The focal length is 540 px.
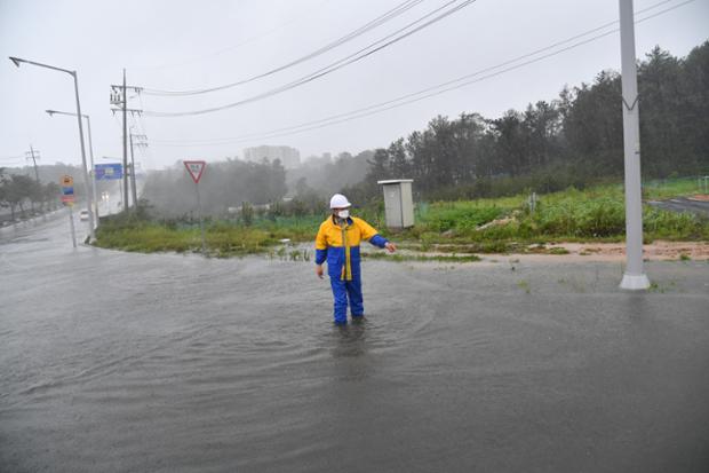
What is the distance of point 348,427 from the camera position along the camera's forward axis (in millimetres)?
3957

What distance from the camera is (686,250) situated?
10.5 metres

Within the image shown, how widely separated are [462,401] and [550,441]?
883mm

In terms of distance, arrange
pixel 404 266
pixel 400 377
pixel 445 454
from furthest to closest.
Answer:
pixel 404 266, pixel 400 377, pixel 445 454

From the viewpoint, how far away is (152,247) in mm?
20906

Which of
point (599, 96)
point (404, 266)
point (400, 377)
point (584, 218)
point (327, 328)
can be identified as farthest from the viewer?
point (599, 96)

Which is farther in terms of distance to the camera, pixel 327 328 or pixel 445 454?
pixel 327 328

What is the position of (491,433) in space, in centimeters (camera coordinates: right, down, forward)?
(95, 136, 372)

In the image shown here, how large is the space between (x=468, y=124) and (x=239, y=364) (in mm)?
42980

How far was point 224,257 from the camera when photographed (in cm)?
1628

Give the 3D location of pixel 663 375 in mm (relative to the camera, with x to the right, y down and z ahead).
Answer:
(2615, 1170, 4535)

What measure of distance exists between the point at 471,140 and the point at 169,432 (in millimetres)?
42950

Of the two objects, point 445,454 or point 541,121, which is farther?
point 541,121

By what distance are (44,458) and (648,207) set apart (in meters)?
16.0

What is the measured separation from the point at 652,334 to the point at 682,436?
2398 mm

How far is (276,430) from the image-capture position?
402 centimetres

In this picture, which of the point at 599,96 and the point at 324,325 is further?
the point at 599,96

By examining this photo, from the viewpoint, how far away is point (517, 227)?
14.8 metres

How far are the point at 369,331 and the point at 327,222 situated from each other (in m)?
1.54

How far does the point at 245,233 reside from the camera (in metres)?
21.8

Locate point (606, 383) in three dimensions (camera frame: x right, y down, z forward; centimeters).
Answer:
(209, 122, 446)

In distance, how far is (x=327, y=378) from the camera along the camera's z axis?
5078 mm

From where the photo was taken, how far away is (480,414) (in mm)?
4051
